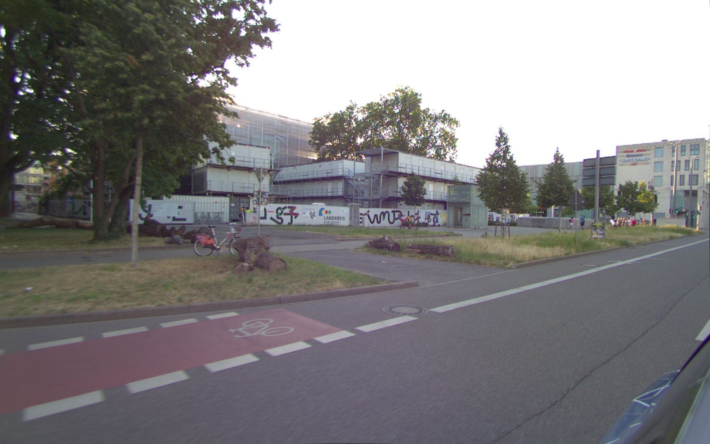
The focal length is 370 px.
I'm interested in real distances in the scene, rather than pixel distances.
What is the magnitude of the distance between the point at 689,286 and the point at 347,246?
1084cm

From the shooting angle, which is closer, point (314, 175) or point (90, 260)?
point (90, 260)

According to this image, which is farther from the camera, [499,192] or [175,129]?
[499,192]

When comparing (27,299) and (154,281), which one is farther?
(154,281)

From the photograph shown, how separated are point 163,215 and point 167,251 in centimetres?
2197

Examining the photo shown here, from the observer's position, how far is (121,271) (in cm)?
862

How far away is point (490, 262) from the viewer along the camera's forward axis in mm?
12016

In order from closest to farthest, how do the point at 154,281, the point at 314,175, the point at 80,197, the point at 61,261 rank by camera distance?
1. the point at 154,281
2. the point at 61,261
3. the point at 80,197
4. the point at 314,175

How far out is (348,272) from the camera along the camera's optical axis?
30.9 ft

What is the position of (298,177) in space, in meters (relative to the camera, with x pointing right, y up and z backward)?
(-8.98, 6.59, -63.21)

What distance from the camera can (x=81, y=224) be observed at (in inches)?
883

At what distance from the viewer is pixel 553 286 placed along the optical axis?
821cm

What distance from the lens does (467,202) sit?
3640 centimetres

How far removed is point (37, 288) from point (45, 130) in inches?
376

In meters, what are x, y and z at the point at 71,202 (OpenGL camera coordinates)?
(-29.91, 1.57, -39.33)

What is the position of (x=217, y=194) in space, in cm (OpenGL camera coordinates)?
(-1458, 242, -4036)

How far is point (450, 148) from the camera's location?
210 ft

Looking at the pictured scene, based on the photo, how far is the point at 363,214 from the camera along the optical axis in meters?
40.4

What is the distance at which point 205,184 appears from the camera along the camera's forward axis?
40.0m

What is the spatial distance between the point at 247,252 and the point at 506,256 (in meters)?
8.70

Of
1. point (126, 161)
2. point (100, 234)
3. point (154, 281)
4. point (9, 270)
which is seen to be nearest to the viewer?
point (154, 281)

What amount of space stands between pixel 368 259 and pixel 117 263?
7.28 meters

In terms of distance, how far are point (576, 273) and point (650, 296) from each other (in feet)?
9.50
